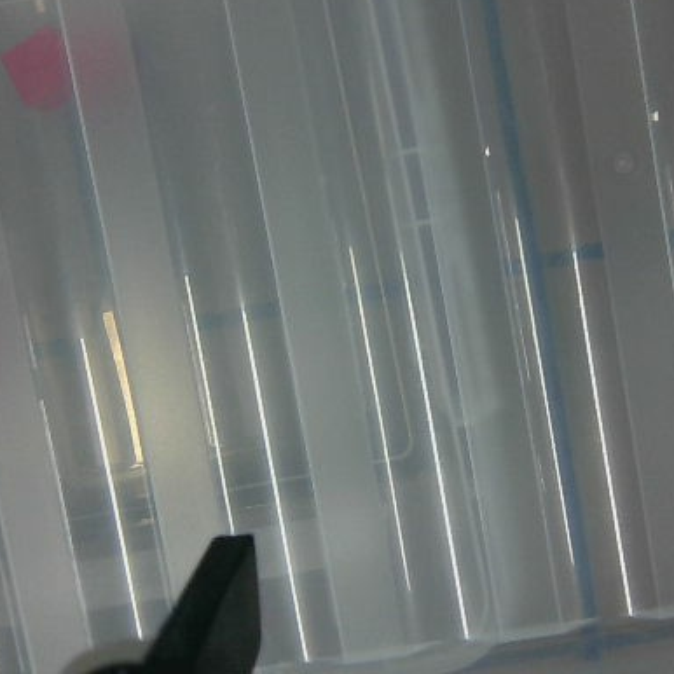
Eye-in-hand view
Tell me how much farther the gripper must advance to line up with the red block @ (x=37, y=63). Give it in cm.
Around 32.6 cm.
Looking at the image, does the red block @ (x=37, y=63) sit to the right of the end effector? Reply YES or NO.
NO.
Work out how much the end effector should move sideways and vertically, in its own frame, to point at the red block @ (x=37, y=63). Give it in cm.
24.5 cm left, 13.3 cm up.
